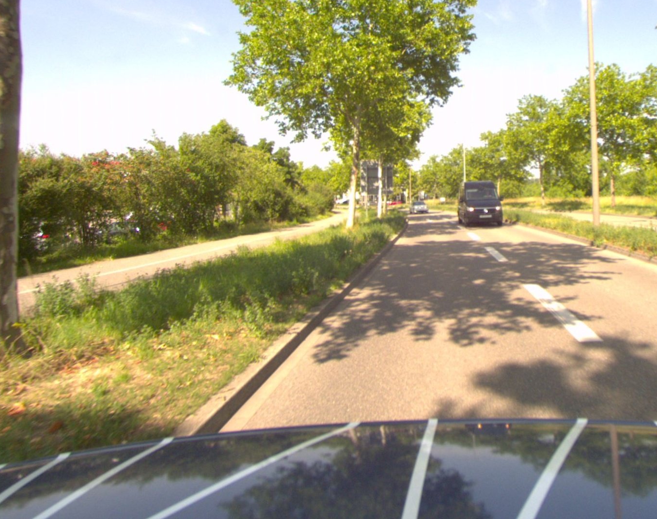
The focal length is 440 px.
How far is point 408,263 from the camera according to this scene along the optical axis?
11.4 metres

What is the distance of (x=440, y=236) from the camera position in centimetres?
1859

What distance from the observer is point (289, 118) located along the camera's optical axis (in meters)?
18.2

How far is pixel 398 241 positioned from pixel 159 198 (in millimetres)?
9468

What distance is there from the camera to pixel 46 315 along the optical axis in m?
6.47

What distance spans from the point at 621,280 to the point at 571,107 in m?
26.8

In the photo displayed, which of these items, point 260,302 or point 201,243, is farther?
point 201,243

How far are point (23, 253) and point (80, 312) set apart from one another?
6839 millimetres

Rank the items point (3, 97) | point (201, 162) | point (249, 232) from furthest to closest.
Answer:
point (249, 232)
point (201, 162)
point (3, 97)

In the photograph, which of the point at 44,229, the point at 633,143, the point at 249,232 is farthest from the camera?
the point at 633,143

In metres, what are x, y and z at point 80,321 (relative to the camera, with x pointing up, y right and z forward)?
(-0.79, -3.30, 7.37)

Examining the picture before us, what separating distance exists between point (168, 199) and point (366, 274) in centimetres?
1262

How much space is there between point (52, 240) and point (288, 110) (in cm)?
905

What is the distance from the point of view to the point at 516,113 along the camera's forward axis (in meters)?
44.6

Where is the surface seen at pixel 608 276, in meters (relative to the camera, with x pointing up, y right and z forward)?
(-0.41, 5.60, 7.92)

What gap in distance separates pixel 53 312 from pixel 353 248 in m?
7.46

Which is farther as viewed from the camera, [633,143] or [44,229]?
[633,143]

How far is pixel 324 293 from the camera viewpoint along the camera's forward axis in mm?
7447

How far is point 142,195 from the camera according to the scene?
17.9 meters

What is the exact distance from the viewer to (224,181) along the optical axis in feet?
77.3

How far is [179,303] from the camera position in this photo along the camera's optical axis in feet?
22.6

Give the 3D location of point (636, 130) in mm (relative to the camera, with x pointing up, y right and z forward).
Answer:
(8651, 21211, 25697)

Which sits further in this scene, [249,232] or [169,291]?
[249,232]
